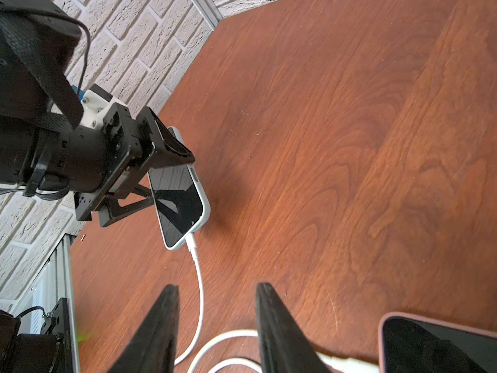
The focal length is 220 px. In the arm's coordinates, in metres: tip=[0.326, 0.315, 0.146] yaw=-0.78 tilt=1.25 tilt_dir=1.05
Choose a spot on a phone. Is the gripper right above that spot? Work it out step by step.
Phone: at (182, 207)
Where the gripper would land: (322, 332)
Offset right in the image ≈ -0.111 m
Offset up in the image ≈ 0.115 m
Image right, in the arm's axes = (cos(yaw), sin(yaw)) = (cos(-0.78), sin(-0.78)) = (0.711, -0.703)
Image up, in the arm's axes = (-sin(yaw), cos(yaw)) = (0.703, 0.711)
Move = offset right × image right + offset up × image up = -0.111 × (0.711, -0.703) + 0.115 × (0.703, 0.711) = (0.002, 0.160) m
Goal = tip + move = (0.326, 0.315) + (0.002, 0.160) = (0.328, 0.475) m
Distance to move = √(0.002² + 0.160²) = 0.160 m
Lined up (within 0.02 m)? 0.160 ≥ 0.02, so no
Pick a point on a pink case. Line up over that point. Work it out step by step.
Pink case: at (417, 318)
Where the gripper would land: (322, 332)
Offset right in the image ≈ 0.064 m
Offset up in the image ≈ 0.002 m
Image right, in the arm's axes = (cos(yaw), sin(yaw)) = (cos(-0.78), sin(-0.78)) = (0.711, -0.703)
Image up, in the arm's axes = (-sin(yaw), cos(yaw)) = (0.703, 0.711)
Move = offset right × image right + offset up × image up = 0.064 × (0.711, -0.703) + 0.002 × (0.703, 0.711) = (0.047, -0.044) m
Goal = tip + move = (0.326, 0.315) + (0.047, -0.044) = (0.373, 0.271) m
Distance to move = √(0.047² + (-0.044)²) = 0.064 m
Lined up before the move (within 0.02 m)? 0.064 ≥ 0.02, so no
